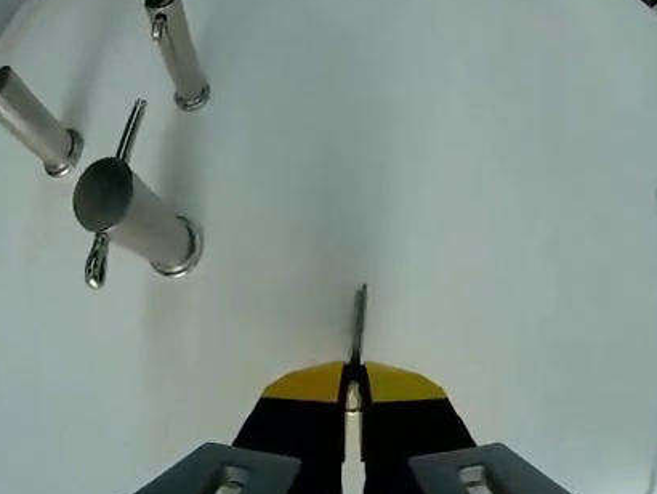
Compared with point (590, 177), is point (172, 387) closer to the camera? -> Yes.
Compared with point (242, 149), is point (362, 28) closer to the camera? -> No.
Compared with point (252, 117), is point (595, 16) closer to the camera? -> No.
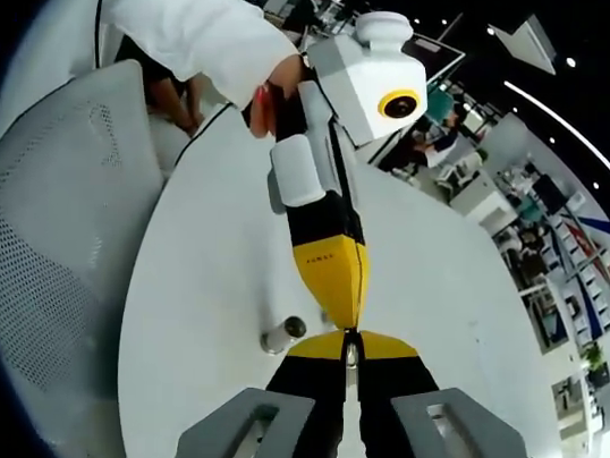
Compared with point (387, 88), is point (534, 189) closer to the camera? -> No.
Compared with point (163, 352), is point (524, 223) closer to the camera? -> No.
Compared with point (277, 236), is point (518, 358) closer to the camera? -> No.
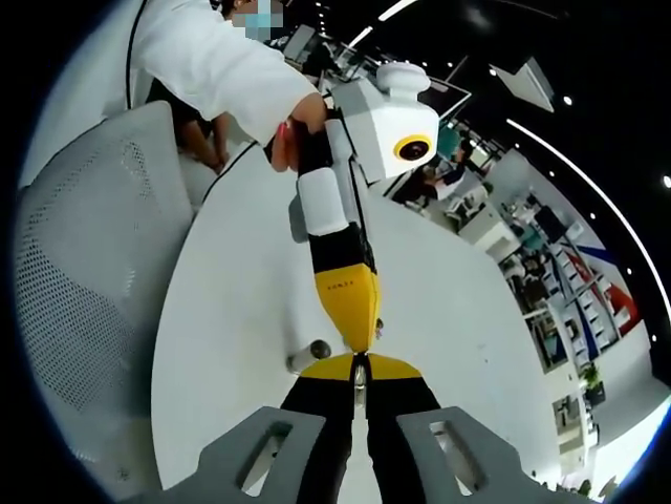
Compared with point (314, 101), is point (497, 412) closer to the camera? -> No.
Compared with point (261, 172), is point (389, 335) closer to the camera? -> Yes.
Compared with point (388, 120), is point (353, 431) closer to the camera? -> No.
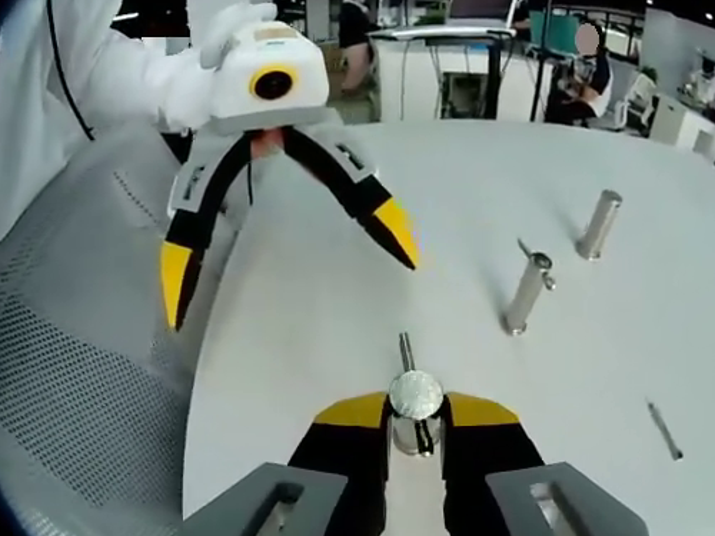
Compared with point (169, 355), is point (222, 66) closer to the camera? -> Yes.
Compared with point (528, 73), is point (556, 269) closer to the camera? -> Yes.
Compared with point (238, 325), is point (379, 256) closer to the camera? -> No.
